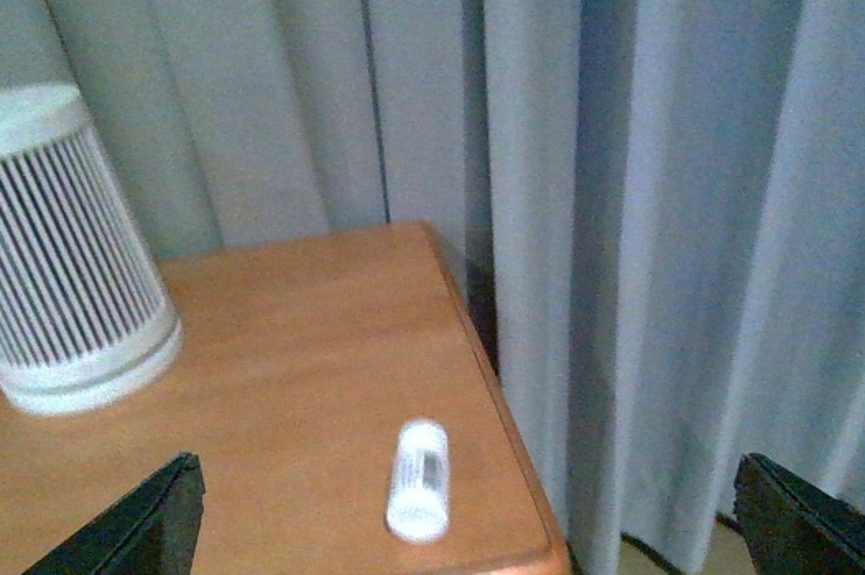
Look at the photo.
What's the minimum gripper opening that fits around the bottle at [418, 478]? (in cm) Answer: Approximately 3.0 cm
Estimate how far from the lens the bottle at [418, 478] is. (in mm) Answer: Approximately 323 mm
